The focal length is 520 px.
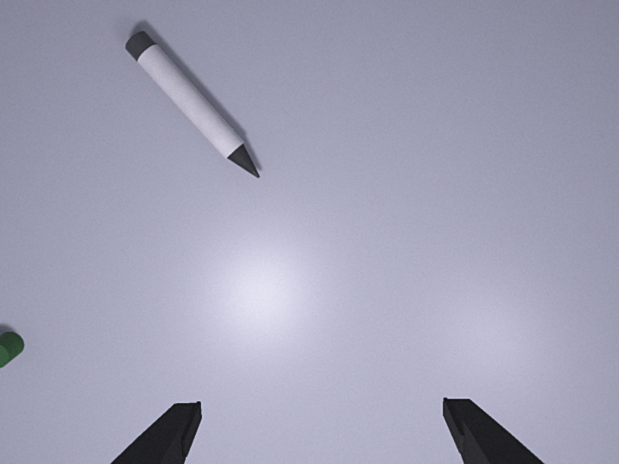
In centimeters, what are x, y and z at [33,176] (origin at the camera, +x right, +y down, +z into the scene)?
(-20.5, -4.1, 38.5)

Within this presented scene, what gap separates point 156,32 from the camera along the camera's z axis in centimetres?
36.3

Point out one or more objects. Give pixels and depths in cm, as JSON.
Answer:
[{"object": "marker", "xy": [189, 100], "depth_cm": 35.5}, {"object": "cylinder", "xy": [9, 347], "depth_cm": 39.5}]

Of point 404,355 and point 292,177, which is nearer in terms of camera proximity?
point 292,177

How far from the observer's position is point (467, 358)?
41.4 centimetres

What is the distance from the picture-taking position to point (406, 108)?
1.225ft

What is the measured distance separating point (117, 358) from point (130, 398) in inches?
1.40

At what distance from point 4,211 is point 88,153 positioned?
8.0cm

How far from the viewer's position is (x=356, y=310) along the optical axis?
40.6 centimetres

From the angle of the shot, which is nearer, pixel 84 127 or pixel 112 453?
pixel 84 127

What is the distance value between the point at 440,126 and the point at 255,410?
26.7cm

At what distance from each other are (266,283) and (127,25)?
0.691 feet

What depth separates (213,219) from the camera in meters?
0.391

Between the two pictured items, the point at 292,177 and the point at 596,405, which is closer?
the point at 292,177

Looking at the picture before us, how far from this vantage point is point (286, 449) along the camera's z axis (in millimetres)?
432

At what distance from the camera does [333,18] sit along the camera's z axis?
1.183 ft

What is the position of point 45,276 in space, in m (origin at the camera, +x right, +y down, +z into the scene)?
(-0.204, 0.034, 0.401)

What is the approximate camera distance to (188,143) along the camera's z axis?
14.92 inches
